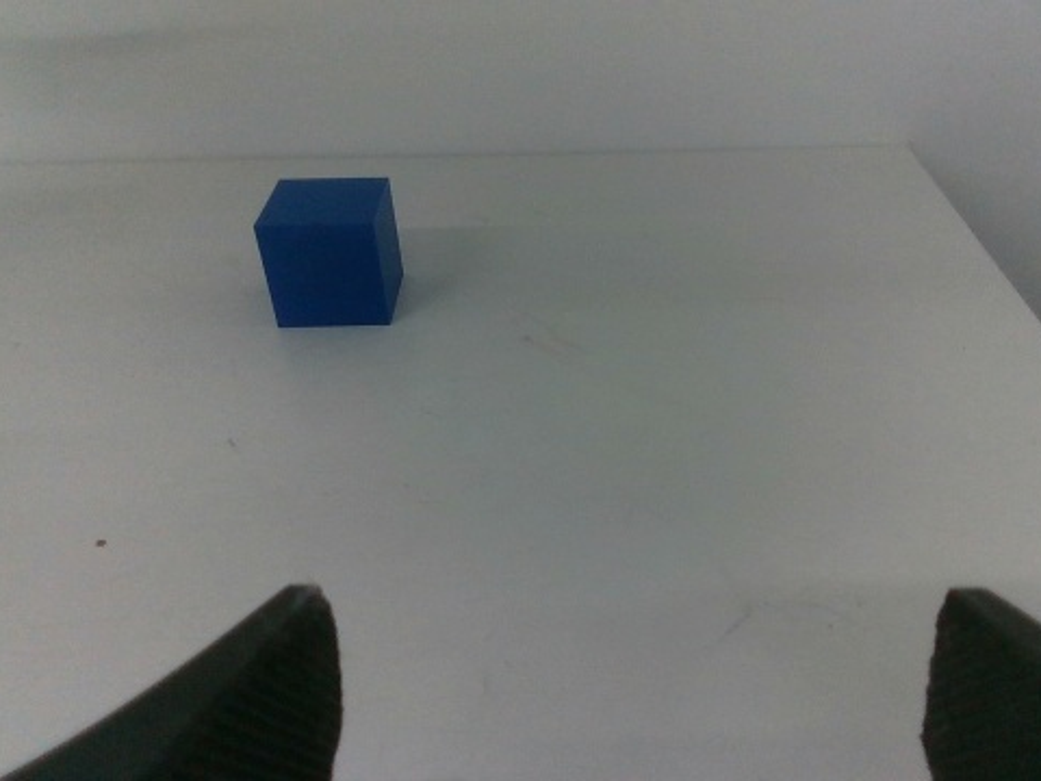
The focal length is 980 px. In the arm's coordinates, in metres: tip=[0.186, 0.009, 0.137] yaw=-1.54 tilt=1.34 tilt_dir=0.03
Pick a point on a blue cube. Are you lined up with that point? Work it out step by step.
Blue cube: at (328, 248)
Where the gripper would land if it went straight down: below the picture
Offset right in the picture ≈ -0.120 m
Offset up in the picture ≈ 0.312 m
Picture right, in the arm's axes = (cos(yaw), sin(yaw)) = (cos(-1.54), sin(-1.54)) = (0.031, -1.000)
Picture up, in the arm's axes = (-sin(yaw), cos(yaw)) = (1.000, 0.031)
Move = offset right * picture right + offset up * picture up = -0.120 * (0.031, -1.000) + 0.312 * (1.000, 0.031) = (0.308, 0.130) m
Goal = tip + move = (0.186, 0.009) + (0.308, 0.130) = (0.494, 0.139) m
Length of the move = sqrt(0.308^2 + 0.130^2) = 0.334 m
Lined up (within 0.02 m)? 0.334 >= 0.02, so no
